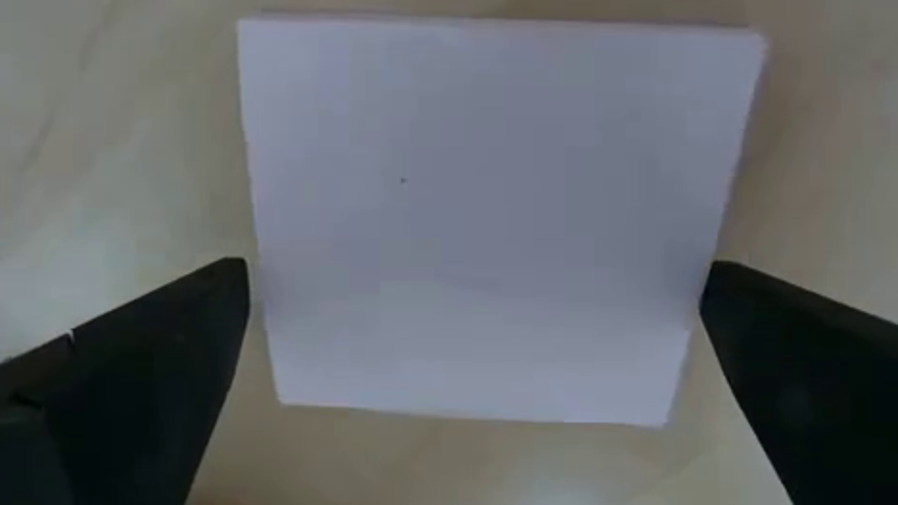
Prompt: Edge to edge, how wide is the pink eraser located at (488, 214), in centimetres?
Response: 8 cm.

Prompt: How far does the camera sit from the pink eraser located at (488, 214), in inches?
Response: 4 in.

